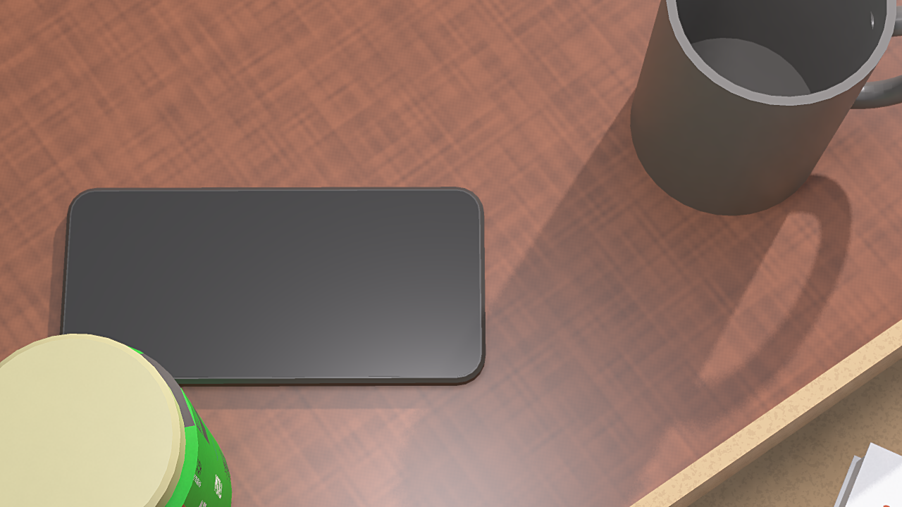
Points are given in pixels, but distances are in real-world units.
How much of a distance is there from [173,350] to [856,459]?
24.7cm

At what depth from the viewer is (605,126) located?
662 millimetres

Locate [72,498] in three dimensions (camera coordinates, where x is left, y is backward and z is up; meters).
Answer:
(0.109, -0.504, -0.071)

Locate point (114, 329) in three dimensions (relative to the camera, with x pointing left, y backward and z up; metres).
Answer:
(0.121, -0.629, -0.027)

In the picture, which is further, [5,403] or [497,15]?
[497,15]

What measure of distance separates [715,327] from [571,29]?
5.07 inches

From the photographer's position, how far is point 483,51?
670 mm

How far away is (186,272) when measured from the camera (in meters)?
0.635

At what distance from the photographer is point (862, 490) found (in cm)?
59.3

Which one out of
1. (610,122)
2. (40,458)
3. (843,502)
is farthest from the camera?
(610,122)

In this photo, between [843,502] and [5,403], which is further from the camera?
[843,502]

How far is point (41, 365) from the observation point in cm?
51.6

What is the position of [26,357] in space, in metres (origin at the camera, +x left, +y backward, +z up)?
(0.125, -0.516, -0.031)

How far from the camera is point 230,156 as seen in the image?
0.657m

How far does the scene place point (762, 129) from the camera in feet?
1.855

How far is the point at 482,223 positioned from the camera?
642 millimetres

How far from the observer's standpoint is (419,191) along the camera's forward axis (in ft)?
2.116

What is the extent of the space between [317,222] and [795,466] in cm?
19.3

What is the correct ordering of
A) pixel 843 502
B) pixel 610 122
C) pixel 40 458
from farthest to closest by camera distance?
pixel 610 122 > pixel 843 502 > pixel 40 458

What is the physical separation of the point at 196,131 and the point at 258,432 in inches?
4.65

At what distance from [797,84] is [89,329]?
27.9 centimetres

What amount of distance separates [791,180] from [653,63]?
7.4 centimetres

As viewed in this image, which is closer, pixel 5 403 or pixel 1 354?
pixel 5 403
